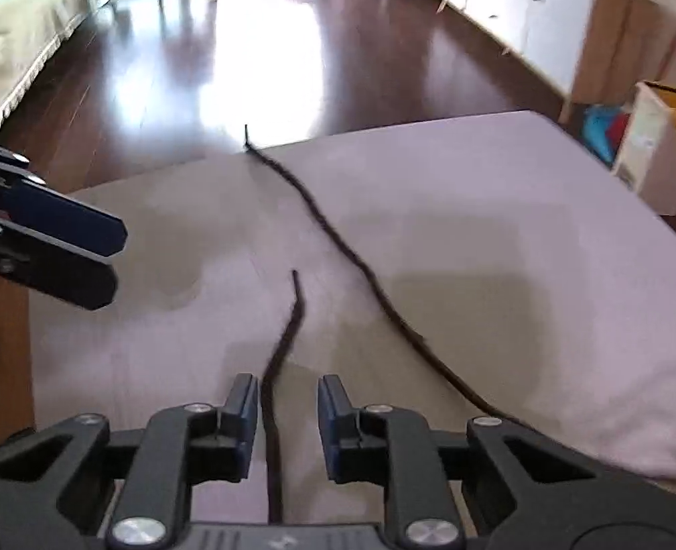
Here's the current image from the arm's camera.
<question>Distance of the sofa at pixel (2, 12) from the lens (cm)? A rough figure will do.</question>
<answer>~145 centimetres.</answer>
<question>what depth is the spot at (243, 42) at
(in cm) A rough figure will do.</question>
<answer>~214 centimetres.</answer>
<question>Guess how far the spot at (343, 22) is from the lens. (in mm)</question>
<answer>~2362 millimetres.</answer>
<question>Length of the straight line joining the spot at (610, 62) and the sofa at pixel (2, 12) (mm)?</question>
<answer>~2337 millimetres.</answer>
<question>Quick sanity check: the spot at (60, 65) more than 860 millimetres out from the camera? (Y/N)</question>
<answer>Y.</answer>
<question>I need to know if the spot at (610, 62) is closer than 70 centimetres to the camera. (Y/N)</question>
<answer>N.</answer>
